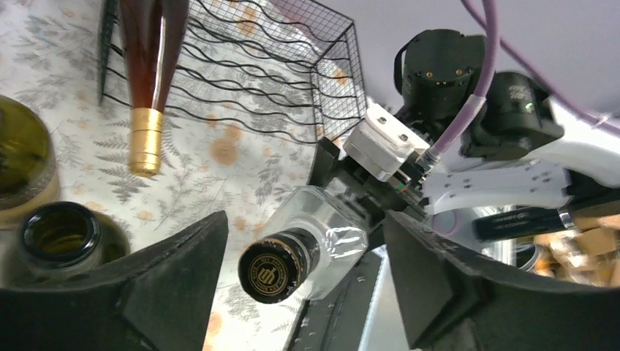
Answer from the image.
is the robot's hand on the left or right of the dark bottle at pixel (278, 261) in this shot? right
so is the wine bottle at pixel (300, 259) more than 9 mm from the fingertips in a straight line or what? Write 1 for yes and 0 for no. 1
